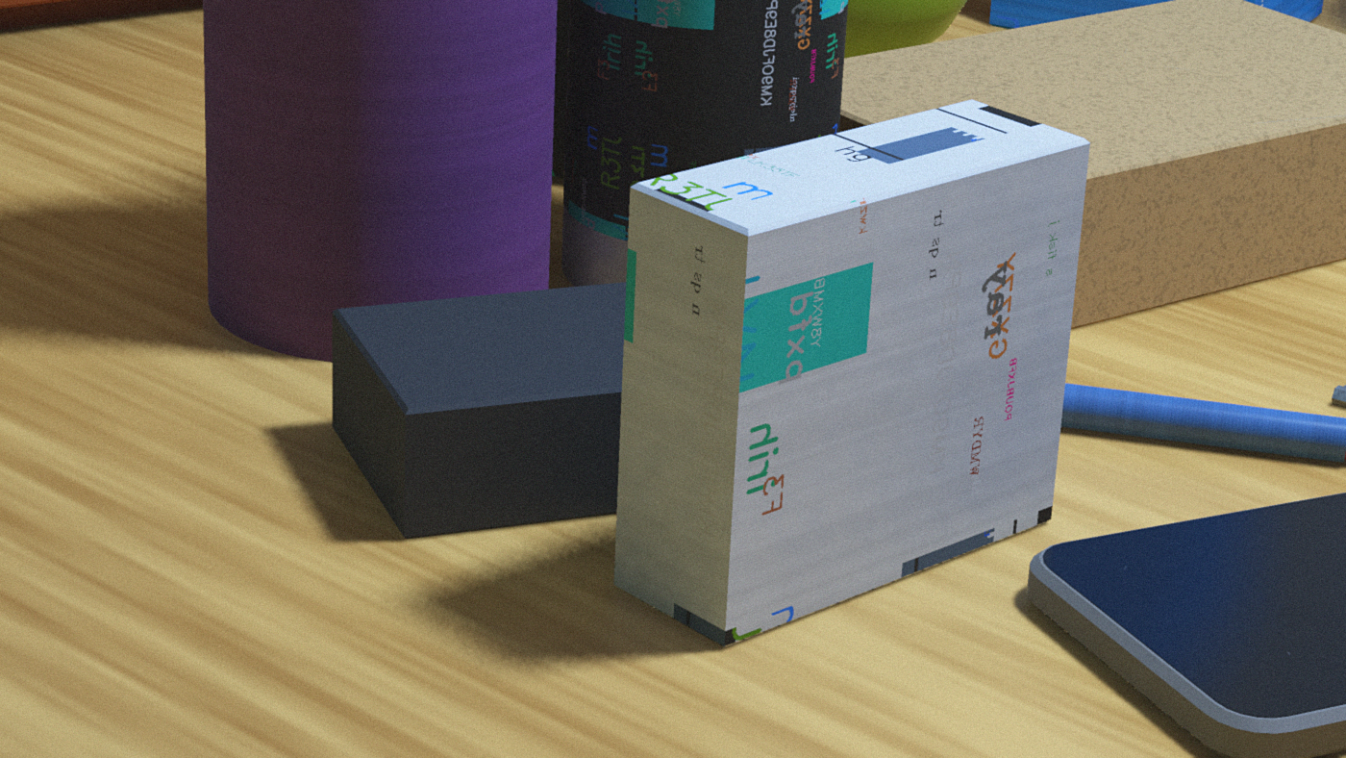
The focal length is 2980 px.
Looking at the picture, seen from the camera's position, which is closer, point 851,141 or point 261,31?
point 851,141

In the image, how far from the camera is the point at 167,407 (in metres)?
0.565

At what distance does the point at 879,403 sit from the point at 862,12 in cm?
27.4

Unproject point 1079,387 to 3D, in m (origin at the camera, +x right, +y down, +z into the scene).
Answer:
(0.078, 0.002, 0.572)

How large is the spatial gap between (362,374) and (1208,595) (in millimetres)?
154

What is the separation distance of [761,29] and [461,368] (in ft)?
0.373

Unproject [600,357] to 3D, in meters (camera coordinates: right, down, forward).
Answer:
(-0.013, -0.004, 0.533)

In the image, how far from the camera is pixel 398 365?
0.525m

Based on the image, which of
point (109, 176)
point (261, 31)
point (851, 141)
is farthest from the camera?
point (109, 176)

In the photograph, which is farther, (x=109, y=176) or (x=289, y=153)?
(x=109, y=176)

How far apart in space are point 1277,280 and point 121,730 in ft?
1.007

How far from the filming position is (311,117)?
57.0 cm

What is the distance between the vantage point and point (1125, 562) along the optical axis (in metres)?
0.503

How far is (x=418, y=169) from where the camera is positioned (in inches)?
22.62

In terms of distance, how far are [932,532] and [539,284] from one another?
12.9cm

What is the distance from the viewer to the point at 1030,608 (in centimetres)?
50.4

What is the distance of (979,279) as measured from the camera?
49.9 centimetres

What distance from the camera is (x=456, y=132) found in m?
0.575

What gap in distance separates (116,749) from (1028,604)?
156 millimetres

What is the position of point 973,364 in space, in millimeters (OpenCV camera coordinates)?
(51, -3, 505)

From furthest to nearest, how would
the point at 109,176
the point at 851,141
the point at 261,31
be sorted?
the point at 109,176
the point at 261,31
the point at 851,141

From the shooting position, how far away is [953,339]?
1.637 feet

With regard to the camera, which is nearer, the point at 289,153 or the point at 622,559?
the point at 622,559
